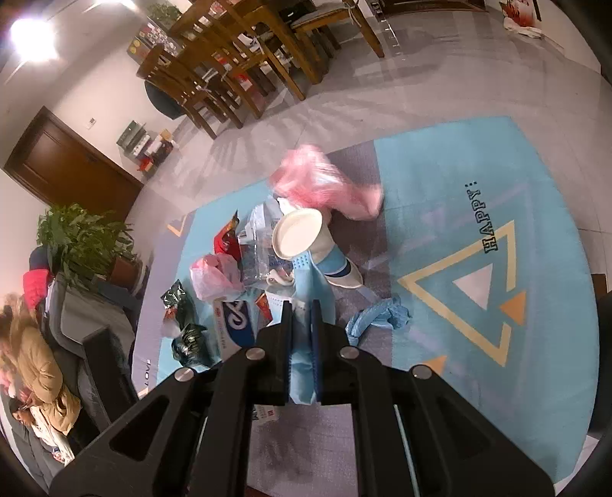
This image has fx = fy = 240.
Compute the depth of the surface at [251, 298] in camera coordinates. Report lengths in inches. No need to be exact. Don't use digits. Twelve inches
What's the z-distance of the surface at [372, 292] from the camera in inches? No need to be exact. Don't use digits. Nine inches
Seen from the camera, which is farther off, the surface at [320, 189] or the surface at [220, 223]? The surface at [220, 223]
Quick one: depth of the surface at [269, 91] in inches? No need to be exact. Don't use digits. Sixty-three inches
